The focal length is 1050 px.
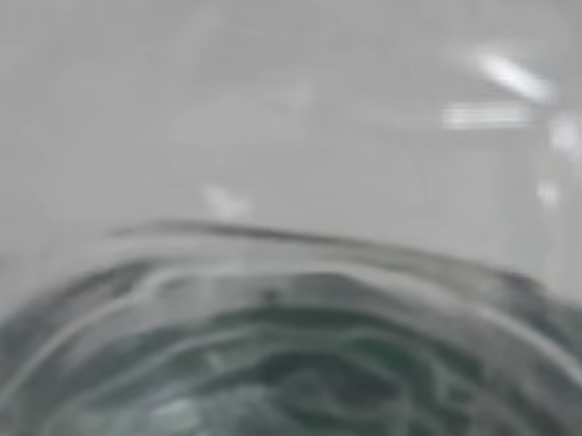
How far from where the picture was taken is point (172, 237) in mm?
293

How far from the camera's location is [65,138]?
343 mm

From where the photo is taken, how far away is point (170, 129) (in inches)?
13.81

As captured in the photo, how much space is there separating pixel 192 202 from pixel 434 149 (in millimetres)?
87

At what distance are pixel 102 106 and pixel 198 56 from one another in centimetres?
5.2

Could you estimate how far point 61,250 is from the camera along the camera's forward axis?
0.942ft

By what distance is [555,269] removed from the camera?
0.292 m

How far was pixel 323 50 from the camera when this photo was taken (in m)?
0.410

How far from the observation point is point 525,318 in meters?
0.269

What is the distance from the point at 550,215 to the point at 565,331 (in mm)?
59

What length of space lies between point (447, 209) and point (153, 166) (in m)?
0.092

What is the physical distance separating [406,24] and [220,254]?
7.44 inches

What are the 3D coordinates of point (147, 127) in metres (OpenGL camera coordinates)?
(-0.048, 0.030, -0.351)

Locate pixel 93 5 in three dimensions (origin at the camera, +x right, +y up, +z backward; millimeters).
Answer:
(-82, 88, -436)

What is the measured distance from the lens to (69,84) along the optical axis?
0.376m

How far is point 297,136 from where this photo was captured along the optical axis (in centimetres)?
35.3

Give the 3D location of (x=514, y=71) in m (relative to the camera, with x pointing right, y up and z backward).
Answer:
(0.085, 0.056, -0.404)
